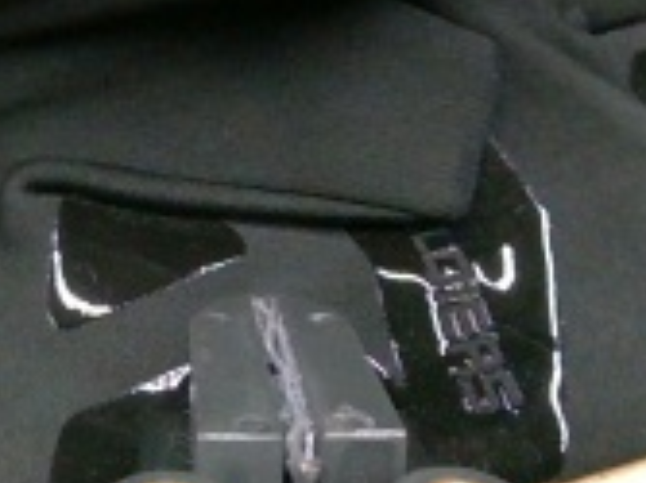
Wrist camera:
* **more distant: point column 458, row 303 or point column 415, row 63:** Point column 415, row 63
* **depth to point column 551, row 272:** 5 inches
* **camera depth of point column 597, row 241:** 5 inches
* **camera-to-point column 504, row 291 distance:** 5 inches
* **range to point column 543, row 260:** 5 inches
